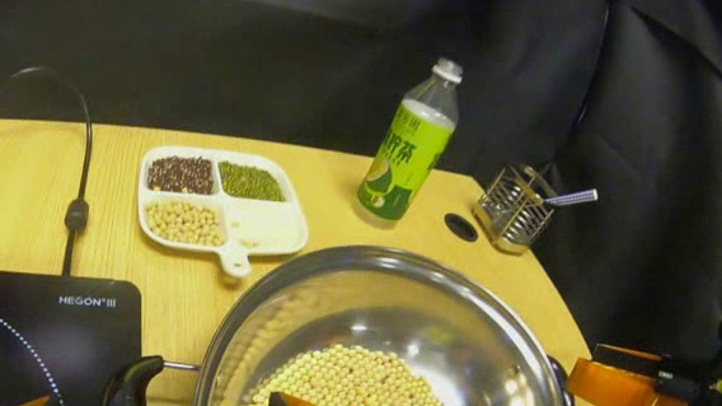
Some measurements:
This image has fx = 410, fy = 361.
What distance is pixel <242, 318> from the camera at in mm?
193 millimetres.

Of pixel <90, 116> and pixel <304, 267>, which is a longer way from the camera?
Pixel <90, 116>.

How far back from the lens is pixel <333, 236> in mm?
428 millimetres.

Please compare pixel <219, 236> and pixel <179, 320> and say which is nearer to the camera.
Pixel <179, 320>.

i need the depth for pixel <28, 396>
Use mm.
120 millimetres.

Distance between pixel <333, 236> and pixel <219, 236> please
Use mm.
131 millimetres.

